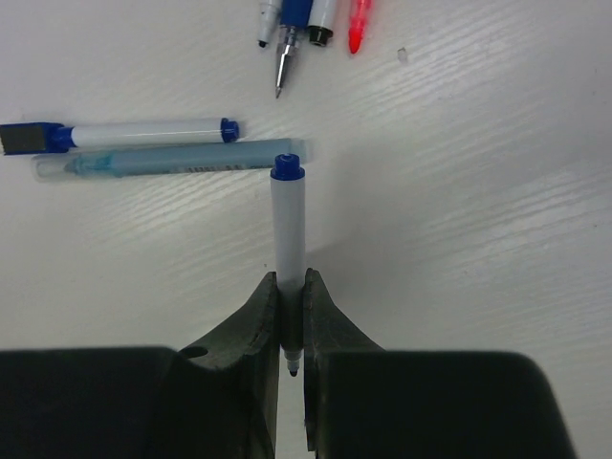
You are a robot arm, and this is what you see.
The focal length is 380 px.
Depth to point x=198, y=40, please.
Point x=198, y=40 is at a depth of 5.9 inches.
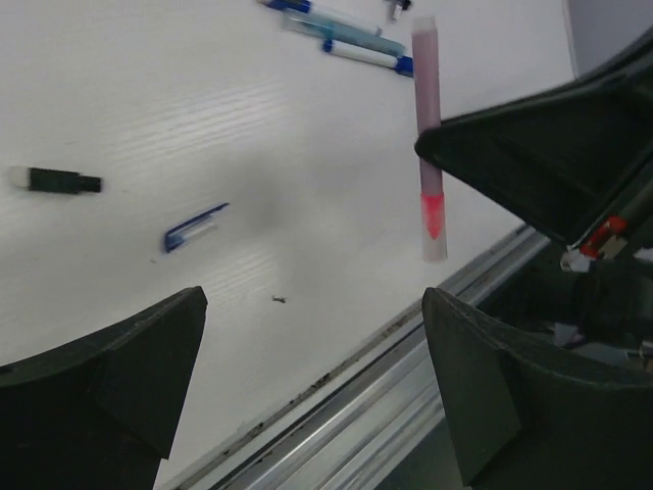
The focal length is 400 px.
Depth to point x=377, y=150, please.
Point x=377, y=150 is at a depth of 13.6 inches.
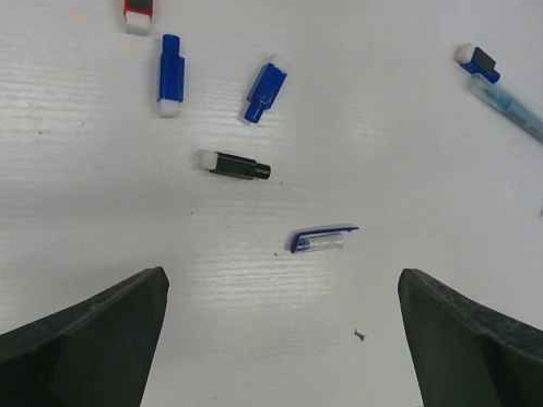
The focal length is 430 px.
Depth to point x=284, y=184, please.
Point x=284, y=184 is at a depth of 10.5 inches.
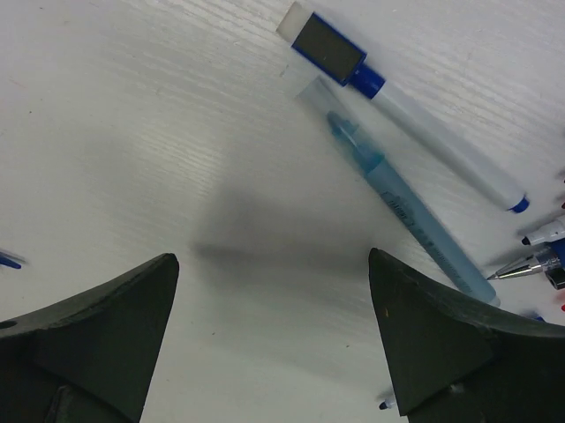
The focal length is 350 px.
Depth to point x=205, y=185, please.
Point x=205, y=185 is at a depth of 5.9 inches.
